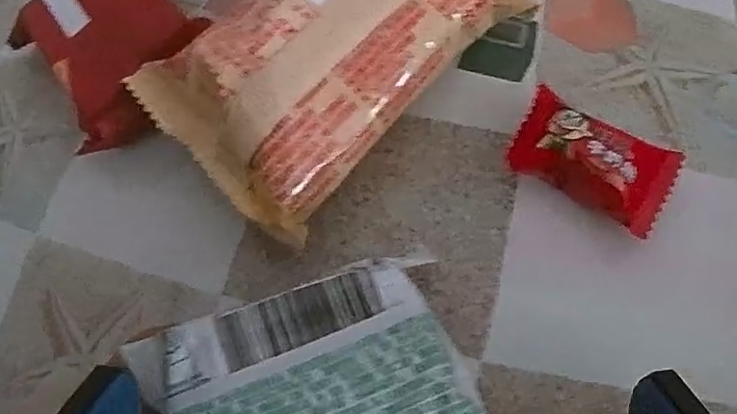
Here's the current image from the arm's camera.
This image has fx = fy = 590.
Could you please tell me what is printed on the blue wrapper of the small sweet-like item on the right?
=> That wrapper is actually red rather than blue, and it has a pale floral-looking design with some white marks.
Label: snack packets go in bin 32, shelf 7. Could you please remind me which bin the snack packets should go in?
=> The snack packets should go in bin 32.
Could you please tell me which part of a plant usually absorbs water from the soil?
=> The roots
Can you estimate how wide the small red candy at (596, 161) actually is in cm? Roughly is fine. Digits only.
=> 2
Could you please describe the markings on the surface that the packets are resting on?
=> It has a checked pattern of pale and brownish squares, some decorated with starfish.
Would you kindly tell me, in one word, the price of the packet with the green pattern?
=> Unknown
